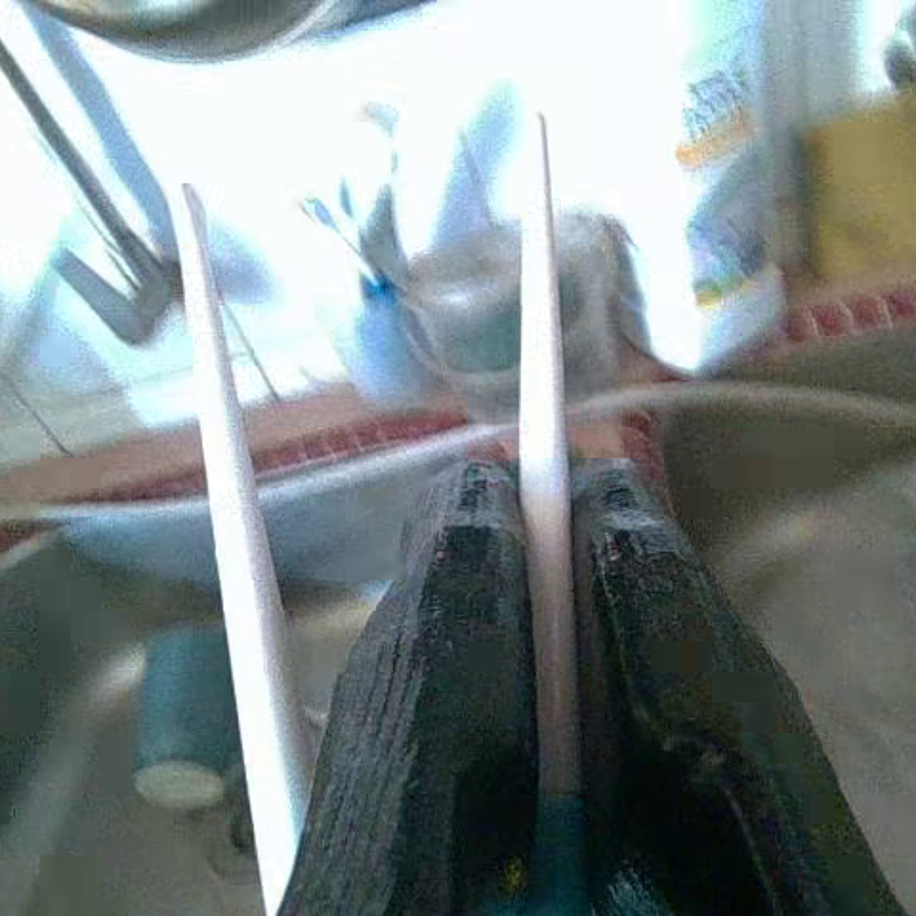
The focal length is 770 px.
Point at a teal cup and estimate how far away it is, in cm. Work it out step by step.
Position in the image: (182, 716)
Opposite edges: (171, 628), (191, 810)
Size in pixels = sqrt((191 - 171)^2 + (810 - 628)^2) = 183 px
Physical size ≈ 12.1 cm
Depth = focal length * physical size / size in pixels = 770 * 12.1 / 183 = 50.9 cm
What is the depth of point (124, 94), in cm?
43.9
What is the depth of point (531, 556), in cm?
8.2
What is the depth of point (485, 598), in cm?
6.7
